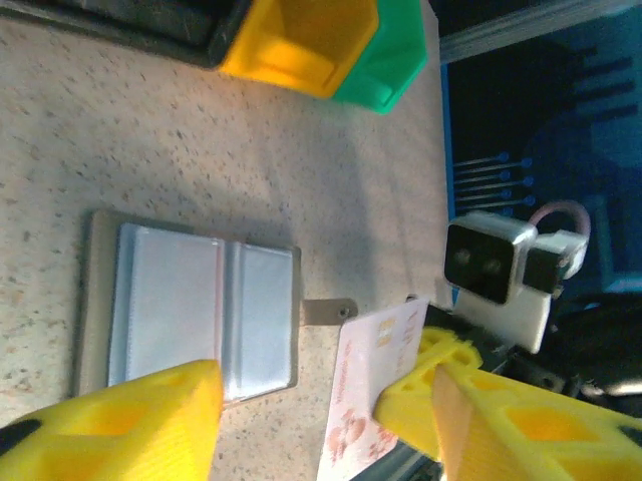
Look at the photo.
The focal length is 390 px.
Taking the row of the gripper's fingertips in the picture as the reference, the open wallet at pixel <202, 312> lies above it.
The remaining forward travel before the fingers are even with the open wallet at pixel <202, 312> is 105 millimeters.
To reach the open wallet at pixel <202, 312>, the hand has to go left.
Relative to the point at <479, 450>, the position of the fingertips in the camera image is higher.
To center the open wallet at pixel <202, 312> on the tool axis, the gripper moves 69 millimeters to the left and 61 millimeters down.
